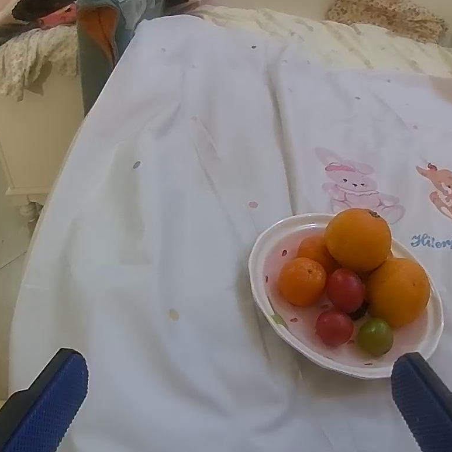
The nearer to the camera, of the white plate @ 276,246 and the green tomato @ 374,335, is the green tomato.
